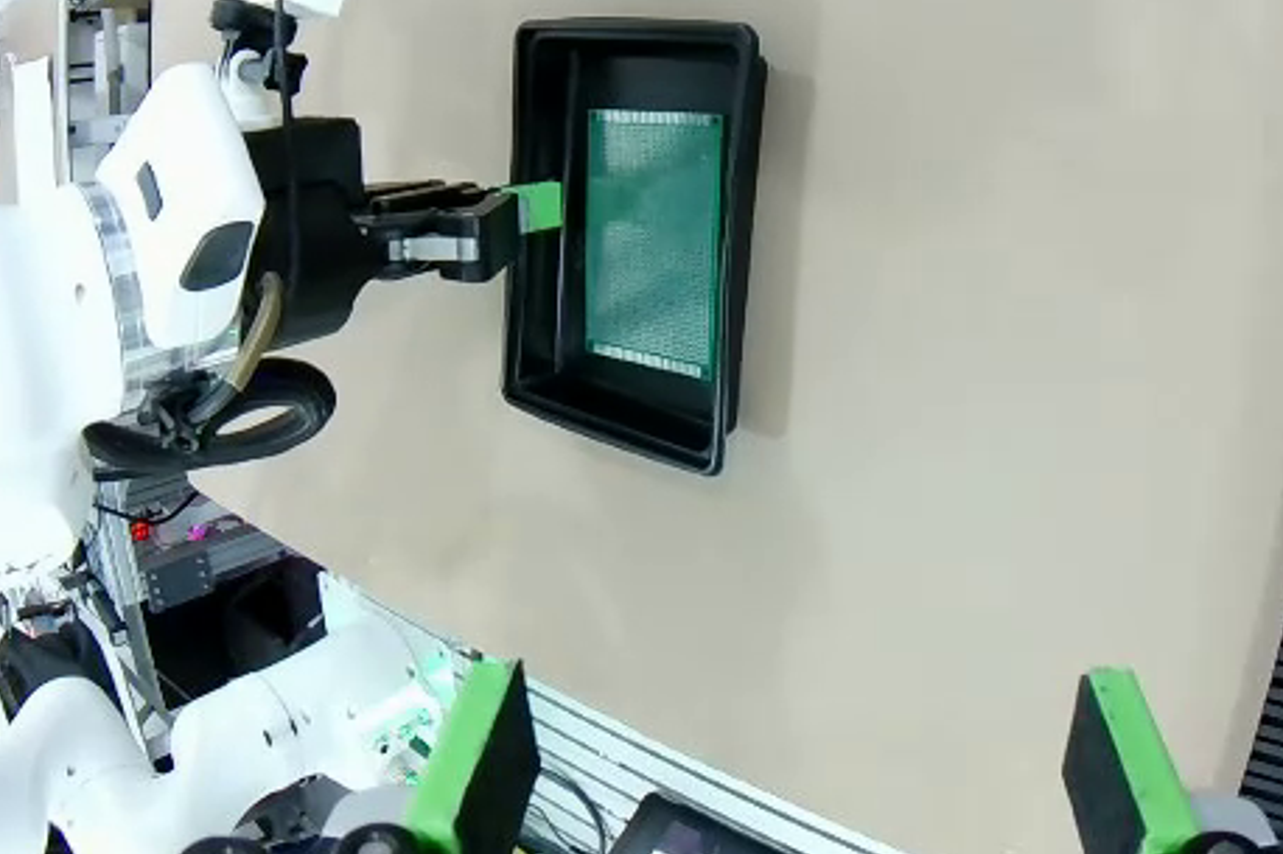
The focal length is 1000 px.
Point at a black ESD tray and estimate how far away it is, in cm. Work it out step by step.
Location: (578, 68)
Endpoints: (624, 445), (643, 20)
Size in pixels = sqrt((643 - 624)^2 + (445 - 20)^2) = 425 px
True size ≈ 18.9 cm
Depth = focal length * true size / size in pixels = 1000 * 18.9 / 425 = 44.5 cm
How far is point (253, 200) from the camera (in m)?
0.277
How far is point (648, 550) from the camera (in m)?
0.505
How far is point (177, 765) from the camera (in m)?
0.735
